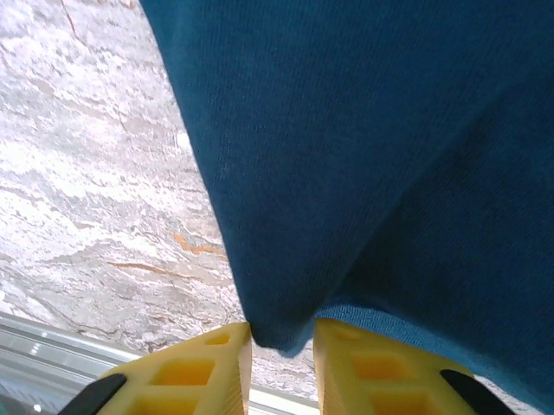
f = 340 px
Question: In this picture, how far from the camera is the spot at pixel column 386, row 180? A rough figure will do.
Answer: 8 cm

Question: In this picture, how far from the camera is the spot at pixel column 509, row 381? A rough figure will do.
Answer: 10 cm

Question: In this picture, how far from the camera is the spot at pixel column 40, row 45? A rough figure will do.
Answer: 9 cm

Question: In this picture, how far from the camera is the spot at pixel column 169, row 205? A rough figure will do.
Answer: 11 cm

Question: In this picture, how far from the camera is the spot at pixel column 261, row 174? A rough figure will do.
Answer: 8 cm

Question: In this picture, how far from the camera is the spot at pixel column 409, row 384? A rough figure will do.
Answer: 6 cm

